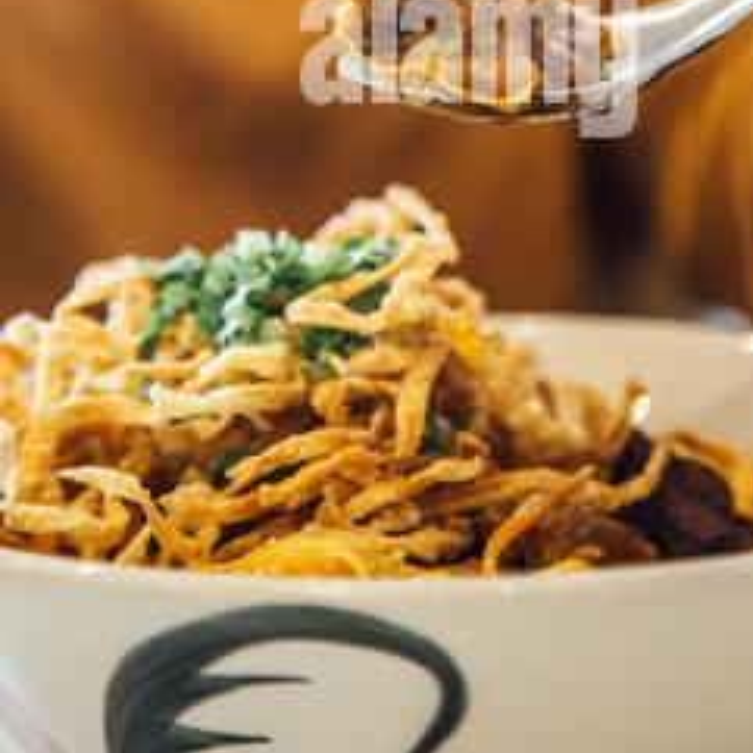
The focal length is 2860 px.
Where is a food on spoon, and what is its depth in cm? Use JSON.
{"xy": [463, 10], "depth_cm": 57.0}
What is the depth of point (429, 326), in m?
0.612
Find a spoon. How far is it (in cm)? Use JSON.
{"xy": [667, 17], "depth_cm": 61.0}
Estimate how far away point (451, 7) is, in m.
0.569
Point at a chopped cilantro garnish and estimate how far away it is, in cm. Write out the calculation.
Pixel: (254, 285)
Endpoints: (151, 314), (395, 251)
Span in pixels = √((395 - 151)² + (314 - 251)²) = 252 px
Real span ≈ 5.5 cm
Depth = focal length · real span / span in pixels = 2860 · 5.5 / 252 = 62.4 cm
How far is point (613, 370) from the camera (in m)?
0.703
